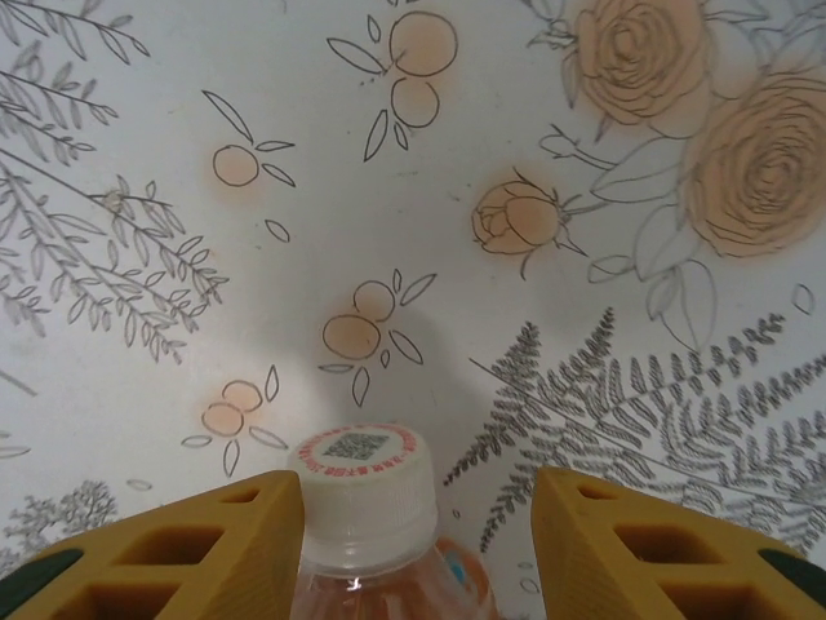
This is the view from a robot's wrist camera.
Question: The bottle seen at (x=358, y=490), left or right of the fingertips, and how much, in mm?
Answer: 11 left

